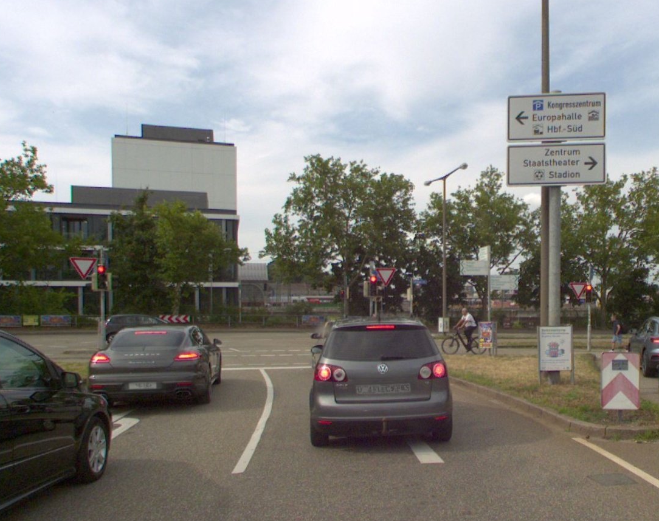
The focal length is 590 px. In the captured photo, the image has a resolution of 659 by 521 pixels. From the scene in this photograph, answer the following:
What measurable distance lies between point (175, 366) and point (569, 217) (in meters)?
46.1

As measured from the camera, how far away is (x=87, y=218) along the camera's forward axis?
6289 centimetres

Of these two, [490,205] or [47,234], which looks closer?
[47,234]

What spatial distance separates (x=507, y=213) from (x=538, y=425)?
4255 centimetres

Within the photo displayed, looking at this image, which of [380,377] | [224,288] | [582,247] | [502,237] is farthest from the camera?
[224,288]

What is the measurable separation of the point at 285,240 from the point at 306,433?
38599 mm

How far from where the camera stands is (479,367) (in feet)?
49.5

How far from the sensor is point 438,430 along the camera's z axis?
6.72 metres

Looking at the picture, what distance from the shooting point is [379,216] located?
159ft

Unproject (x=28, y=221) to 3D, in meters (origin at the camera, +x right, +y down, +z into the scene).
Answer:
(-20.06, -2.40, 44.75)

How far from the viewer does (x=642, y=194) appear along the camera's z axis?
47.3 m

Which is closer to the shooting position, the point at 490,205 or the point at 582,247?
the point at 490,205

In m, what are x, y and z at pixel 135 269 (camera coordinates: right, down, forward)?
(-13.61, 0.81, 45.87)

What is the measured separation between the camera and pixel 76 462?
5.66 meters

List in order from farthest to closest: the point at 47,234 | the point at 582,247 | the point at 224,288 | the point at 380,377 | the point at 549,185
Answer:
the point at 224,288 > the point at 582,247 > the point at 47,234 > the point at 549,185 > the point at 380,377

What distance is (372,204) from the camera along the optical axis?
4309cm

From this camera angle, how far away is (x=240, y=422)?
8.78 meters

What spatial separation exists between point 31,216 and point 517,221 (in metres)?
33.4

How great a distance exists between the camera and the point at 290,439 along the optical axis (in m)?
7.48

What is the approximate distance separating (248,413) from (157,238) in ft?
127

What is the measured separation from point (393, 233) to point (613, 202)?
20.6m

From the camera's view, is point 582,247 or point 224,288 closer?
point 582,247

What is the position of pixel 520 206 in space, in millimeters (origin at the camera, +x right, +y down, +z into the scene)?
(15881, -4390, 47158)
